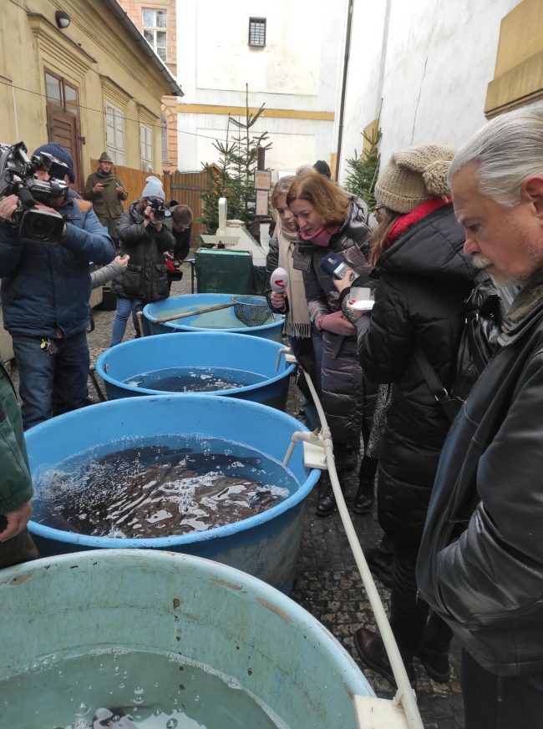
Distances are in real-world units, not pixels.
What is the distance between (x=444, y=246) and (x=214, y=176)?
14116 millimetres

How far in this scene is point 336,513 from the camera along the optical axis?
3250mm

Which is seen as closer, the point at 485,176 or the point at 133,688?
the point at 485,176

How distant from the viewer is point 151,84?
1429 cm

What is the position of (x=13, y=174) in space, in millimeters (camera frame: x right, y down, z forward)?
(-1342, -992, 2600)

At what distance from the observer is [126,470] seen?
3072 mm

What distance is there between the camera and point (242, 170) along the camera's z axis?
1413cm

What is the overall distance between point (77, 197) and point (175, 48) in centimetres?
2412

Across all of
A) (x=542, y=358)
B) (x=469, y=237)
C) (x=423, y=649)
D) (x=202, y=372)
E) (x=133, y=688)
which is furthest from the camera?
(x=202, y=372)

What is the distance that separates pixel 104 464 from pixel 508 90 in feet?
15.4

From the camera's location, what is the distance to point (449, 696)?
6.62ft

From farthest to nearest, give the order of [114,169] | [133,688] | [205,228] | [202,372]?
1. [205,228]
2. [114,169]
3. [202,372]
4. [133,688]

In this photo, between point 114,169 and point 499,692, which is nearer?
point 499,692

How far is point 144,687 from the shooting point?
1682mm

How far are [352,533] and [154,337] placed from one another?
11.6 feet

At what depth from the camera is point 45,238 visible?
272 centimetres

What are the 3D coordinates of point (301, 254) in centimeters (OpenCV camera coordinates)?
(19, -68, 310)

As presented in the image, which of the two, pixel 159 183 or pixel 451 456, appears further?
pixel 159 183

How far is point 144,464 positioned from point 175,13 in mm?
26014

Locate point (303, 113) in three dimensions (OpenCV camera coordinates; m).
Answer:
(1.43, -11.18, 22.19)

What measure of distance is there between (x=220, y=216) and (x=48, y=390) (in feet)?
26.3

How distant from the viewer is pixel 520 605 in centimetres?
87

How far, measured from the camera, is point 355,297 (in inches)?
89.8
